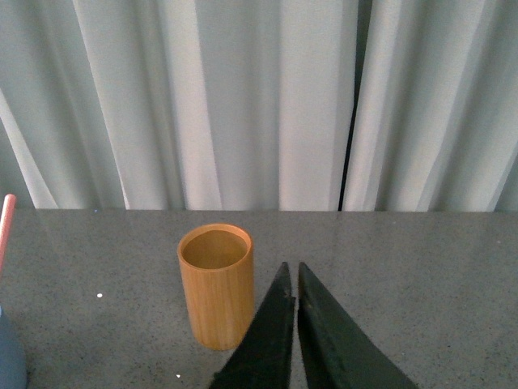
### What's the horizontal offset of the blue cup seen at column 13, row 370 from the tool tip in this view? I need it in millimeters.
Should be 259 millimeters to the left.

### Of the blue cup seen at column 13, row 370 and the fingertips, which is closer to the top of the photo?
The fingertips are closer to the top edge than the blue cup seen at column 13, row 370.

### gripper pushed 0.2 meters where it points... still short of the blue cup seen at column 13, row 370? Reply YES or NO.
NO

